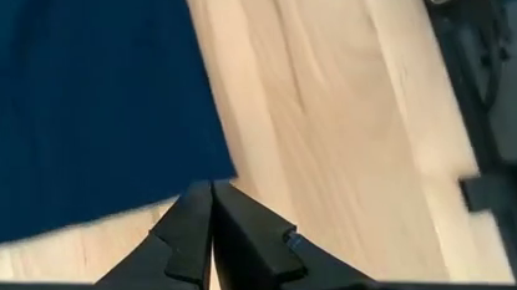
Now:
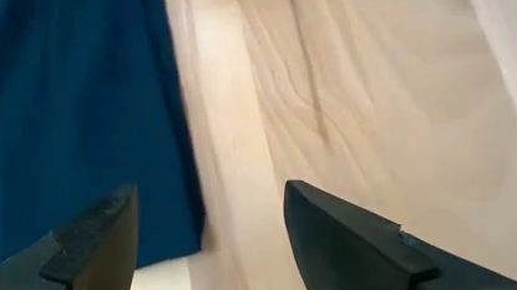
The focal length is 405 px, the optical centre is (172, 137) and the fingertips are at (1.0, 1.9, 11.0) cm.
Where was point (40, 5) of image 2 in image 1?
out of view
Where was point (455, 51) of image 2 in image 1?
[367, 59]
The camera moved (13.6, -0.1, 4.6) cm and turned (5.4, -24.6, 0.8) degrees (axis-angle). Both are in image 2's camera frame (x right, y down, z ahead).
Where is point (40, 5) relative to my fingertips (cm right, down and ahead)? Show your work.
Same point in image 1: out of view, so can't triangulate
Depth ~ 26.0 cm
Right of the camera = (x - centre x) * depth / focal length = (40 - 172) * 26.0 / 405 = -8.5 cm
Down from the camera = (y - centre y) * depth / focal length = (5 - 137) * 26.0 / 405 = -8.5 cm
Offset = (right, down, depth) - fingertips = (-8.5, -8.5, 26.0) - (1.0, 1.9, 11.0) = (-9.5, -10.4, 15.0) cm
Would the fingertips close on that exact spot? no
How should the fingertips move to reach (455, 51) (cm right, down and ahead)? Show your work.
Same point in image 1: (367, 59)
Lens distortion: small
Without the rotation = (367, 59) rotated by (-5.4, 24.6, -0.8) degrees = (651, 70)
Shift in x = 651 - 455 = 196 px
Pixels from centre = 651 - 172 = 479 px
Depth = (focal length * move right - pixels from centre * move ahead) / shift = (405 * 13.6 - 479 * 4.6) / 196 = (5508 - 2203.4) / 196 = 3304.6 / 196 = 16.9 cm
Right of the camera ~ 12.0 cm
Down from the camera ~ -3.6 cm
Offset = (right, down, depth) - fingertips = (12.0, -3.6, 16.9) - (1.0, 1.9, 11.0) = (11.0, -5.5, 5.9) cm
Would the fingertips close on that exact spot? no
